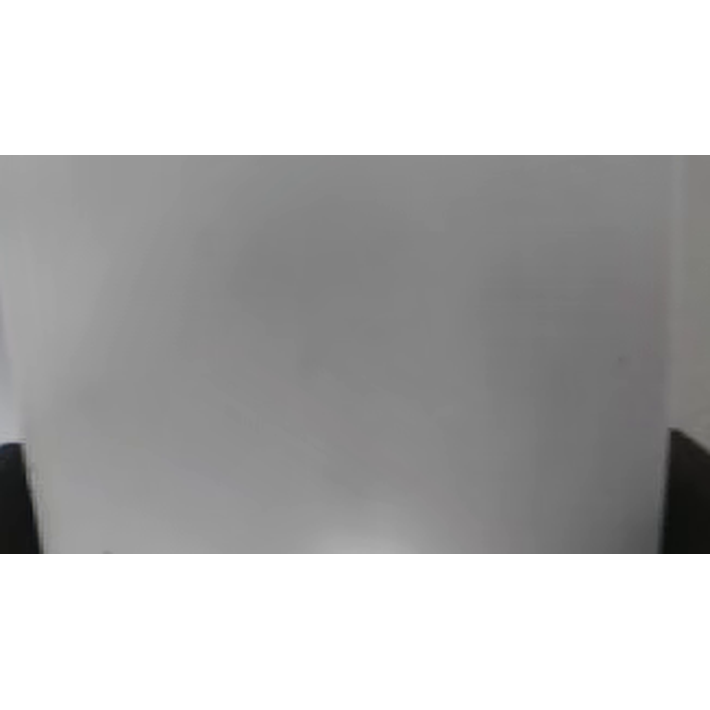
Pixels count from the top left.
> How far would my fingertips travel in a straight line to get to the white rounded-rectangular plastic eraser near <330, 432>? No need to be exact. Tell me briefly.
Around 24 mm to the white rounded-rectangular plastic eraser near <330, 432>.
